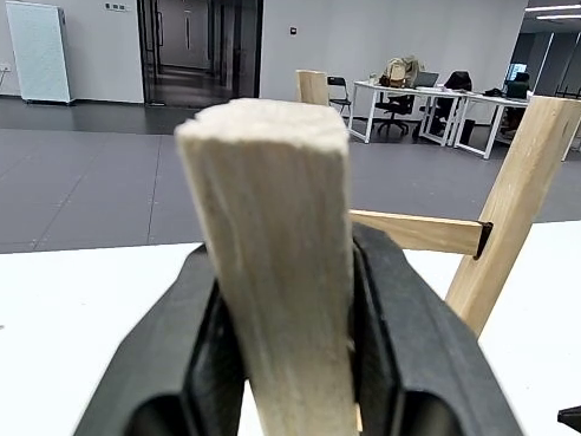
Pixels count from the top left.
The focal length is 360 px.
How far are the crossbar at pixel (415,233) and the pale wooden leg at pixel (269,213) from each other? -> ~171 millimeters
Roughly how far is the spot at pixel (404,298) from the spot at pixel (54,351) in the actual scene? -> ~338 millimeters
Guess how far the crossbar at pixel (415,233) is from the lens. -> ~210 millimeters
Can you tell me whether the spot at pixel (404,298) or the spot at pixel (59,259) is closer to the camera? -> The spot at pixel (404,298)
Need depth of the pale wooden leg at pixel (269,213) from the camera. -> ~59 millimeters
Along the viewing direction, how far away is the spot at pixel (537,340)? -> ~356 millimeters
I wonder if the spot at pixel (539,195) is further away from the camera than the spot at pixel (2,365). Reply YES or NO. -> NO
